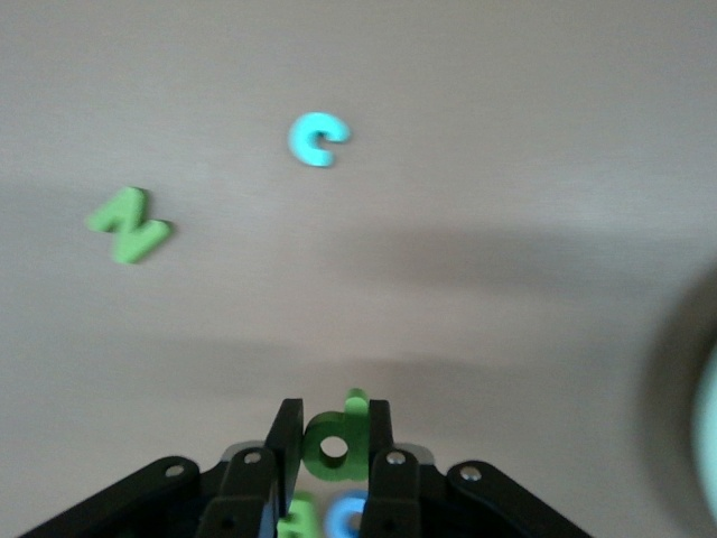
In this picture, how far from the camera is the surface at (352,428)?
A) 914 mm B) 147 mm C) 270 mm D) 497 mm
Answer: B
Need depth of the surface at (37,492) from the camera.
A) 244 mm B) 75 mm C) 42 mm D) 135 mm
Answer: A
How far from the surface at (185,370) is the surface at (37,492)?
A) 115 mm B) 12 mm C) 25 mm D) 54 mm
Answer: A
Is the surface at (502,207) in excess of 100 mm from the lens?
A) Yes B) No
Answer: A
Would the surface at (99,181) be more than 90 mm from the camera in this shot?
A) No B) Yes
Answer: B
